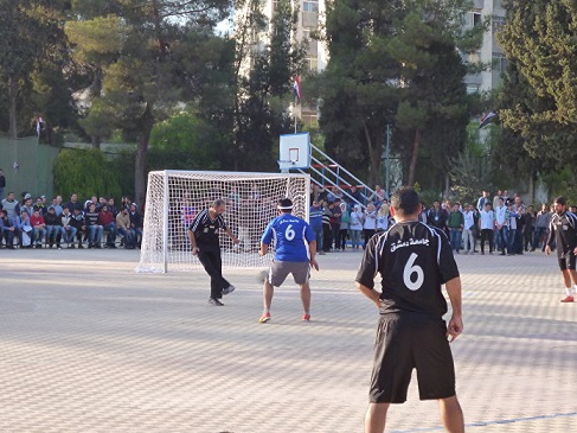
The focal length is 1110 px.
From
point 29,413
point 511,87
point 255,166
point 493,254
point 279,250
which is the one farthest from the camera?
point 255,166

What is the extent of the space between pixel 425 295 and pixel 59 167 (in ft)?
127

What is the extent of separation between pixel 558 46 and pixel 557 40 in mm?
228

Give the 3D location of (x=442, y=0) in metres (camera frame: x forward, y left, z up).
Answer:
(49.22, -6.84, 9.57)

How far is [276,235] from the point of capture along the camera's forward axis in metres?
14.8

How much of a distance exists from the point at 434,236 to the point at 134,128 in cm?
4061

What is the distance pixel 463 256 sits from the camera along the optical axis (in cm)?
3434

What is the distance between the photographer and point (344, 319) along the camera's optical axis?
1514cm

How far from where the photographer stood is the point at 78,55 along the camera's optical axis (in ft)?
151

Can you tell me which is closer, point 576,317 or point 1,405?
point 1,405

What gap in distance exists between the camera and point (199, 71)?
46.8 meters

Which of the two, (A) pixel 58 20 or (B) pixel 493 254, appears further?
(A) pixel 58 20

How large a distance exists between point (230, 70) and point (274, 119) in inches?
177

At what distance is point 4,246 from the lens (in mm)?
34498

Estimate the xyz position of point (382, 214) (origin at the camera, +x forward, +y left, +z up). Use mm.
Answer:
(35543, -3001, 76)

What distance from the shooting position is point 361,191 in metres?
44.8

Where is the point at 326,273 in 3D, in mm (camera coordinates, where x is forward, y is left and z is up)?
(24540, -839, -1258)

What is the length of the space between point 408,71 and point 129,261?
24.1 m

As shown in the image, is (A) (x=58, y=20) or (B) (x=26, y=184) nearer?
(B) (x=26, y=184)

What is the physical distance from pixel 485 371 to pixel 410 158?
41.5 meters

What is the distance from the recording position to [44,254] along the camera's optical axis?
3127 cm

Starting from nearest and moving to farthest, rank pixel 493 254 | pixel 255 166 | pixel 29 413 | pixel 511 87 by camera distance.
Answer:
pixel 29 413 → pixel 493 254 → pixel 511 87 → pixel 255 166

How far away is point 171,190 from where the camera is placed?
27553 mm
